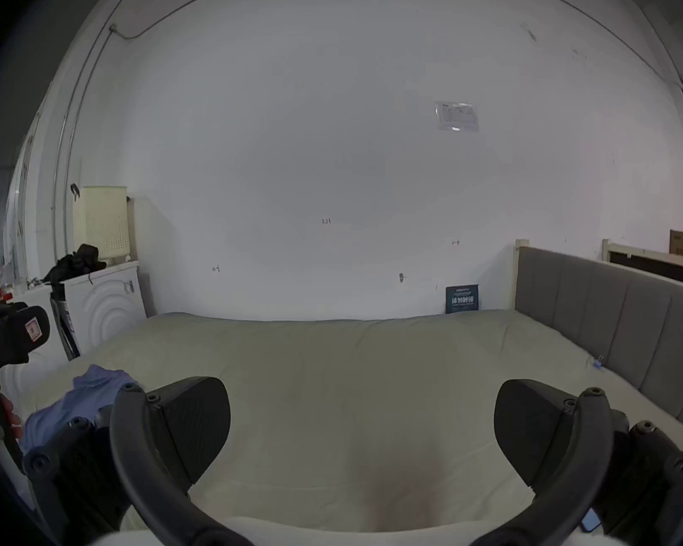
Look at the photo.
* **the surface at <315, 313> z distance from camera:** 1167 millimetres.
* **the surface at <280, 212> z distance from camera:** 1096 millimetres.
* **the surface at <497, 95> z distance from camera:** 838 millimetres.
